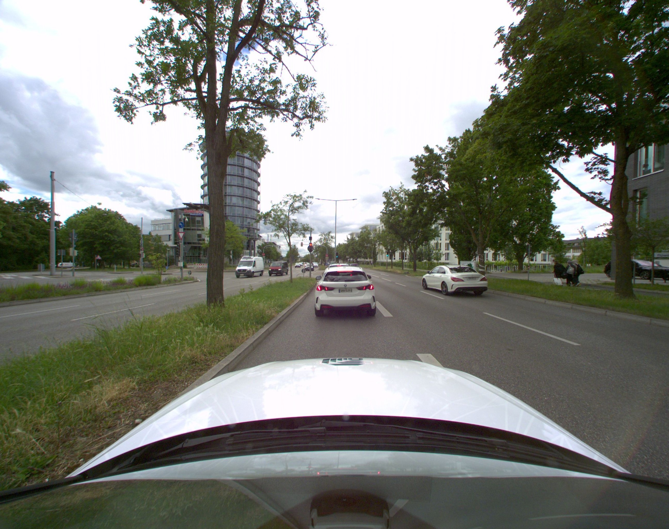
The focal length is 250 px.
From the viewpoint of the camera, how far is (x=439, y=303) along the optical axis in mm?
9328

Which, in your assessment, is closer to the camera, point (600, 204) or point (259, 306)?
point (259, 306)

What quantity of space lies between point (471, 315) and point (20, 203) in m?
93.2

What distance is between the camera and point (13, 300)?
10996mm

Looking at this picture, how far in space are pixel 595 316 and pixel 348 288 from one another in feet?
22.2

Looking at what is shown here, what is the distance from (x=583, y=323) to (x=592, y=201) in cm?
594

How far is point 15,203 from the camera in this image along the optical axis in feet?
163

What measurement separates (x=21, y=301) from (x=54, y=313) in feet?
15.7

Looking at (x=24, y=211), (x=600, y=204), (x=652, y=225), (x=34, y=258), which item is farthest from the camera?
(x=34, y=258)

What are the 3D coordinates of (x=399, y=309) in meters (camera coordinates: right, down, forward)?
(1.99, 1.52, 8.29)

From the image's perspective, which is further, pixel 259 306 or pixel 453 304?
pixel 453 304

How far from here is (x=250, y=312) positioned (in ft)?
21.6

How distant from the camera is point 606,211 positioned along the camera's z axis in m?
8.89

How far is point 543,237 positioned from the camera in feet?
94.2

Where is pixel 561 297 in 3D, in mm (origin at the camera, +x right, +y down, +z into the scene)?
(8076, 1229, 9101)

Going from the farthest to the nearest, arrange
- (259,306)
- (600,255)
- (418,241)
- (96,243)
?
(96,243) → (600,255) → (418,241) → (259,306)

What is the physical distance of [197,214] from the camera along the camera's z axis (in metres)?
64.3

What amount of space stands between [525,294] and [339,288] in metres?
8.31

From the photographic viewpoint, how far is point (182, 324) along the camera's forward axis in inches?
187

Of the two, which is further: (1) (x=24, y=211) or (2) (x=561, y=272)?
(1) (x=24, y=211)

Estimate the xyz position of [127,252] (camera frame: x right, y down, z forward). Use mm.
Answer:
(-42212, -2115, 50000)

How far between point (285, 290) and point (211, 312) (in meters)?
6.24

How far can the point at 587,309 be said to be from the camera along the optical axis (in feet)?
24.7
